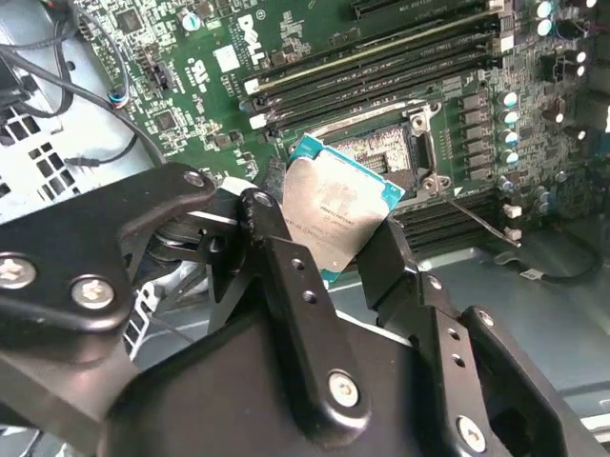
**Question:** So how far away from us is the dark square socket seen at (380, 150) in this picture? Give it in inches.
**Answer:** 10.0 in

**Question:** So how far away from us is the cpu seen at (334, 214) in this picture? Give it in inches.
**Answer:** 5.7 in

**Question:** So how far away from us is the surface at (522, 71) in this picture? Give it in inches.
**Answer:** 9.2 in

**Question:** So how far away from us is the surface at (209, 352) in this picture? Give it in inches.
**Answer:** 2.5 in

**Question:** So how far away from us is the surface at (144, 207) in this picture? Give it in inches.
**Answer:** 3.3 in

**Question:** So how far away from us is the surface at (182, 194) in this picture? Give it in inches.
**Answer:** 3.7 in

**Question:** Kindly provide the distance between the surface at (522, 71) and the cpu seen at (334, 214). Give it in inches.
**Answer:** 7.1 in

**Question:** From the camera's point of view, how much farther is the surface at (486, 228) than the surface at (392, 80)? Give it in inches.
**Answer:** 2.3 in

